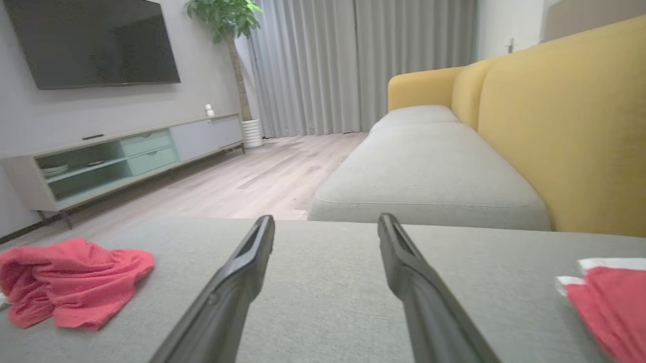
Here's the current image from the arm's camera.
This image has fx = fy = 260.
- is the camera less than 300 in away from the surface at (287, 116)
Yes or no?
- yes
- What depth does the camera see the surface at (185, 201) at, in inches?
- 72.2 in or so.
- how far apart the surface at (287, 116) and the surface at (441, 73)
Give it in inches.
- I'd say 93.1 in.
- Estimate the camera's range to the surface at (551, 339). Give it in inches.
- Close to 7.9 in.
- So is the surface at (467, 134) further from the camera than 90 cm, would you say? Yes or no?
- yes
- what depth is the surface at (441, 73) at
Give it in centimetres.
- Roughly 253.0 cm.
